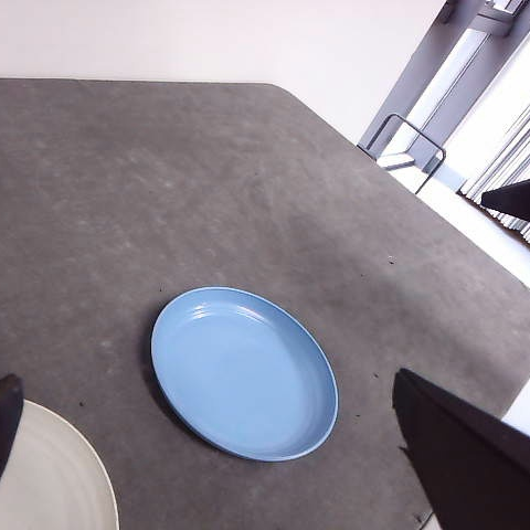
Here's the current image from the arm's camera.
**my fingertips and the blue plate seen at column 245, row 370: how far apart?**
39.6 centimetres

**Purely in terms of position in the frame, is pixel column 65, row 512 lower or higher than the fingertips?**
lower

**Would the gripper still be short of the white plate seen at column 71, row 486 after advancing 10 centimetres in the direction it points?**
yes

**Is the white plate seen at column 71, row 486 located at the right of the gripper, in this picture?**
no

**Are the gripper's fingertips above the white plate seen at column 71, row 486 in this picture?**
yes

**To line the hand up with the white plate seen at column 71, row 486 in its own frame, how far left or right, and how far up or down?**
left: 10.3 centimetres / down: 21.0 centimetres

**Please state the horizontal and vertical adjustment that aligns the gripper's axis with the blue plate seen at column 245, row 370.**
right: 3.5 centimetres / down: 20.8 centimetres

